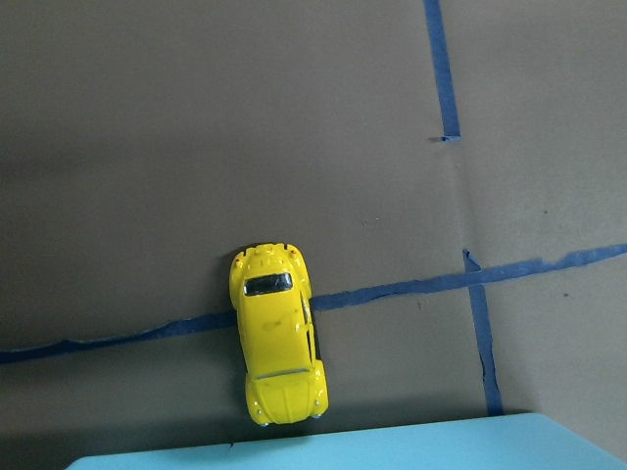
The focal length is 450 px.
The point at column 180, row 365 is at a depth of 27.9 cm.
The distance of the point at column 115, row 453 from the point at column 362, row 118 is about 25.8 cm.
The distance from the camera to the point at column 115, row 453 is 27.8 cm.
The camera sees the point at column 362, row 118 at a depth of 28.1 cm.
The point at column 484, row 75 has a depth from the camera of 28.4 cm.
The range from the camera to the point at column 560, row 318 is 29.0 cm.
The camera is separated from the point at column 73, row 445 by 27.7 cm.
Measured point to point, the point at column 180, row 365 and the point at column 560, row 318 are 24.3 cm apart.
